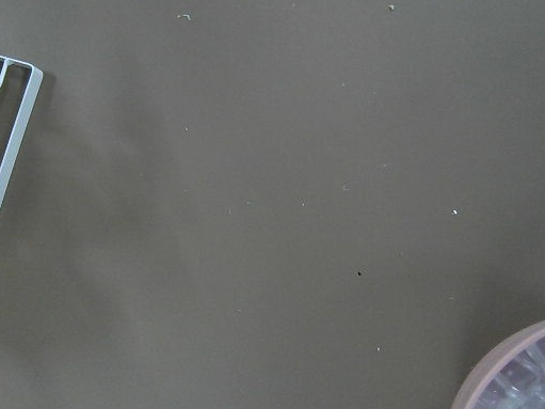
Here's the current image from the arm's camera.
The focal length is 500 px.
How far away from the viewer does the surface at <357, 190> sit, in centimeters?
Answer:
37.0
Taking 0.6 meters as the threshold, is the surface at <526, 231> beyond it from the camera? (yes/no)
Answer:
no
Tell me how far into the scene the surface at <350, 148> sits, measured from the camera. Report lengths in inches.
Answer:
14.7
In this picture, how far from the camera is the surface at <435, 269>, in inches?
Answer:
14.2
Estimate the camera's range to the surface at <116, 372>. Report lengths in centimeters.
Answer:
37.4
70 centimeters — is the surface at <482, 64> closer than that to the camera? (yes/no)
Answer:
yes
